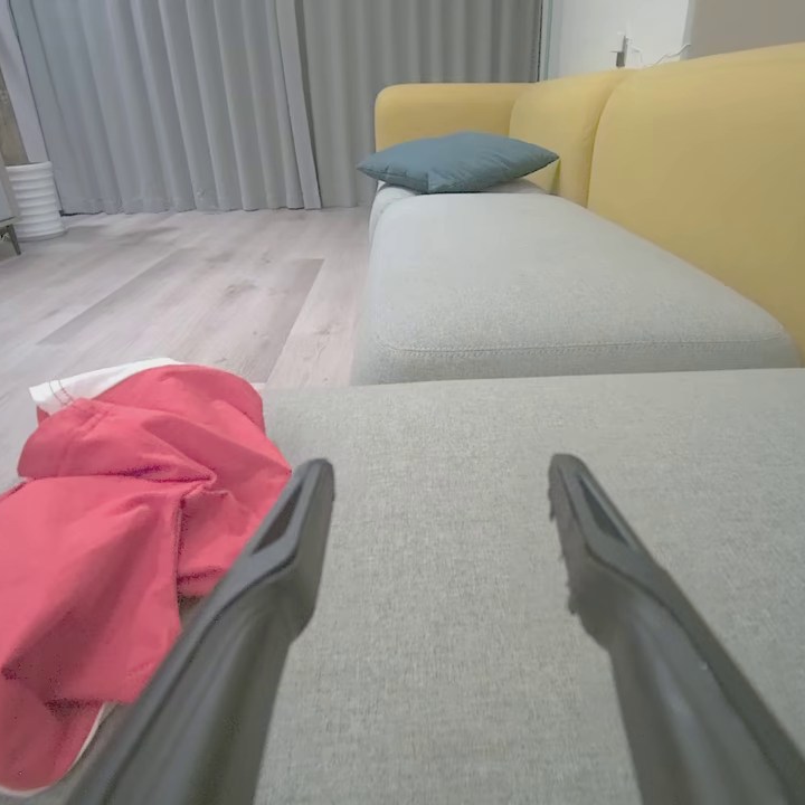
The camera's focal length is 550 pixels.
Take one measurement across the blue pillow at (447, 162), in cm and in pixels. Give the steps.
True span ≈ 64.6 cm
Edges: (359, 166), (557, 158)
Span in the image = √((557 - 359)² + (166 - 158)²) = 198 px
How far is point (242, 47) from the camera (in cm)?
312.5
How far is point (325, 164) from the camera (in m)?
3.49
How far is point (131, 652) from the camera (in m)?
0.21
